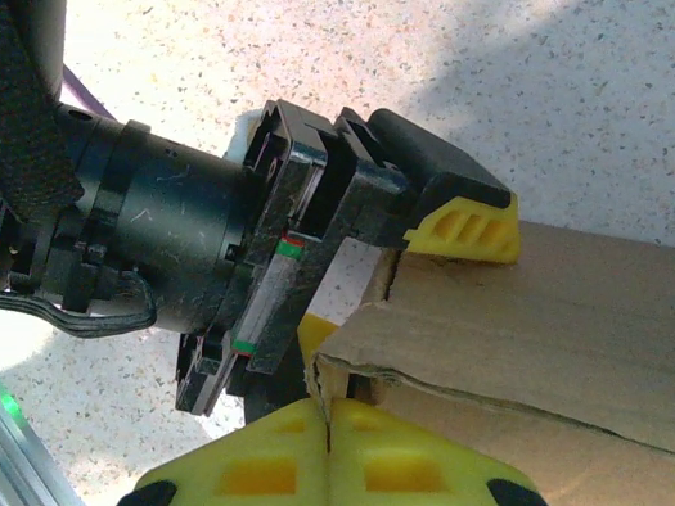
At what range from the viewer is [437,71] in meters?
0.28

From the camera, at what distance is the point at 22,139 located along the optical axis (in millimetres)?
91

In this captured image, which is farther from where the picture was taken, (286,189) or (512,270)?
(512,270)

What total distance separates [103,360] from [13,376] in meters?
0.07

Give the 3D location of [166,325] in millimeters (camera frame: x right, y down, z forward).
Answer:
(-49, 21, 143)

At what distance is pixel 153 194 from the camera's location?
12.8 cm

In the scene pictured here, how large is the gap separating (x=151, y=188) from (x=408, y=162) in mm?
70

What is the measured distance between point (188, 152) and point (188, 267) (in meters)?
0.04

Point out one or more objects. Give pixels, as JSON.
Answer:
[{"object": "plain paper box", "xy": [577, 324]}]

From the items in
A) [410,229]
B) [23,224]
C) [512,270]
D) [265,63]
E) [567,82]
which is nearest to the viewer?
[23,224]

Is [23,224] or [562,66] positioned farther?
[562,66]

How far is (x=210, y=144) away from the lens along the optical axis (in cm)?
30.1

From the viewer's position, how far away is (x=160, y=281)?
132 mm

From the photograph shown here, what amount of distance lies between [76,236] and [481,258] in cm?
11.9

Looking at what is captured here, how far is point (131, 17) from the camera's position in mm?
313

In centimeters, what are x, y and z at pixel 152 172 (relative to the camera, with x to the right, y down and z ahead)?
(-4.9, -2.1, 13.0)

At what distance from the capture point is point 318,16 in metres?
0.29

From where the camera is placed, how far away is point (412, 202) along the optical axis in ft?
0.43
